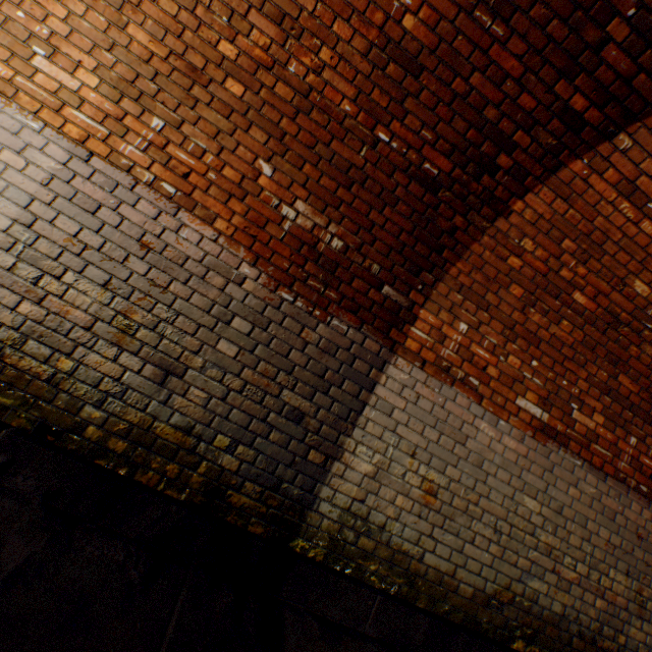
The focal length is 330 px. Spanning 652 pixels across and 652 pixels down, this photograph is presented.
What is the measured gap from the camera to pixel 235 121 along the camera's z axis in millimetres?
2410

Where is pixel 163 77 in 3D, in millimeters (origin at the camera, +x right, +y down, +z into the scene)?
(-1150, -1755, 2307)

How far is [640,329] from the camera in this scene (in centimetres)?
311

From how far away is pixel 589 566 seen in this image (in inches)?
114

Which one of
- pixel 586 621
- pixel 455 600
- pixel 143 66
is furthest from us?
pixel 586 621

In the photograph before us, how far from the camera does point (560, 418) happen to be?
9.87 ft

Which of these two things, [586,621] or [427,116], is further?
[586,621]

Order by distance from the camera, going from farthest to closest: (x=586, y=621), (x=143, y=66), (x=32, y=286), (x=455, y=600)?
(x=586, y=621), (x=455, y=600), (x=143, y=66), (x=32, y=286)

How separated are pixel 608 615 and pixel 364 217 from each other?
4.10 metres

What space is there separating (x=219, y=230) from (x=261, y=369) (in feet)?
3.40

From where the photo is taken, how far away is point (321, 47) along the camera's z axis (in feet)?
7.79

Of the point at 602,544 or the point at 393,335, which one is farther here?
the point at 602,544

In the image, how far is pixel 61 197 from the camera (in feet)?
6.85

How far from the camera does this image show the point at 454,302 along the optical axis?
2.80 meters

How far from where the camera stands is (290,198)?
2.49m

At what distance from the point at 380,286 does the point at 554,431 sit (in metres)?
2.11

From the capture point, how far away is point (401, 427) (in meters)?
2.56

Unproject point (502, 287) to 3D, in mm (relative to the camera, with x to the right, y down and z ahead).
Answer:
(1568, -339, 2893)

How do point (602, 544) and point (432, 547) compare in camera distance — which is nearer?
point (432, 547)

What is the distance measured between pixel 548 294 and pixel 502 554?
225 cm

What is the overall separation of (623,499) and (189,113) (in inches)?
199

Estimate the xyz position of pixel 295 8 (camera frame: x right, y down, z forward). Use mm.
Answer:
(-212, -2238, 2299)

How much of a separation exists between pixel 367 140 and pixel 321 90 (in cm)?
49
